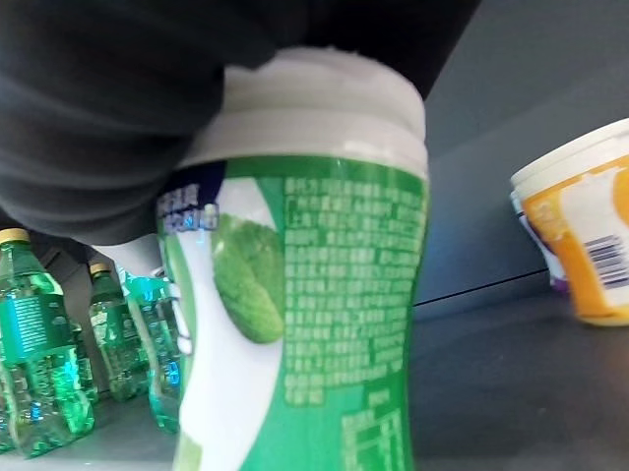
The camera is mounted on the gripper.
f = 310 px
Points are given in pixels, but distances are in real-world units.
Judging from the image, how far is the spot at pixel <212, 179> from the spot at pixel <383, 434>? Roughly is fine. Say it as you would aloud.
=> six centimetres
need distance the spot at pixel <297, 36> to the spot at pixel <389, 332>
Roughly is fine. Say it as you would aloud.
=> six centimetres
Estimate depth: the spot at pixel <297, 36>. Roughly is fine. Say it as you would aloud.
=> five centimetres
How much distance separates the camera from the spot at pixel <188, 334>? Roughly is fine. Say it as you would aloud.
=> six centimetres
How far is the spot at pixel <188, 334> to the spot at pixel <376, 441>? Roughly is fine. Say it as you would aloud.
=> four centimetres
Camera-to-spot at pixel <383, 434> range? Roughly is fine. Say it as you would aloud.
=> six centimetres
Give me the depth of the spot at pixel <212, 179>. Roughly is fine. Say it as you would aloud.
=> six centimetres
